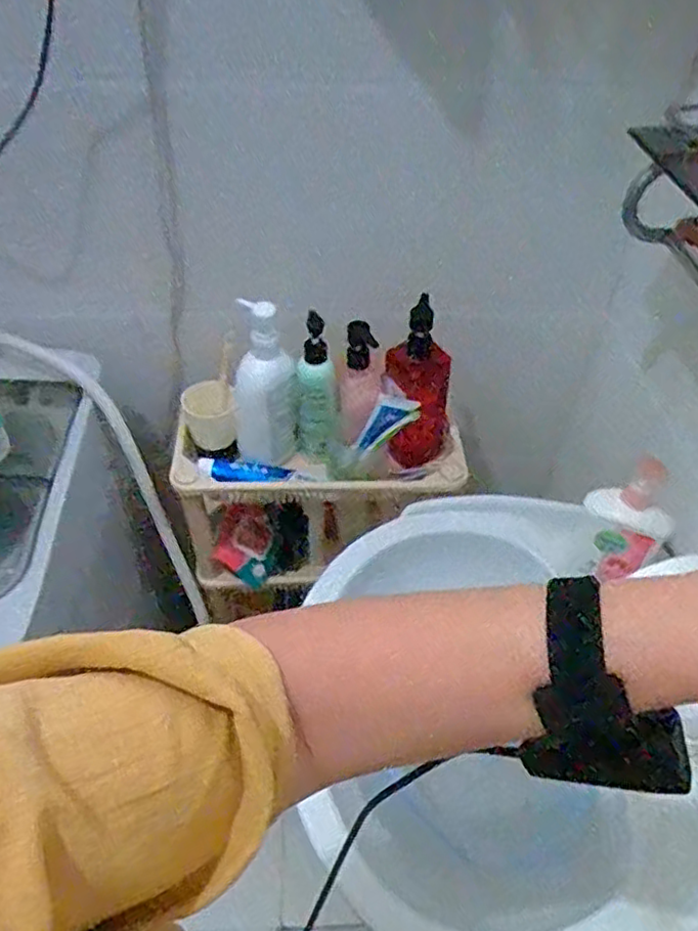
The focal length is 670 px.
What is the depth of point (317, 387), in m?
0.88
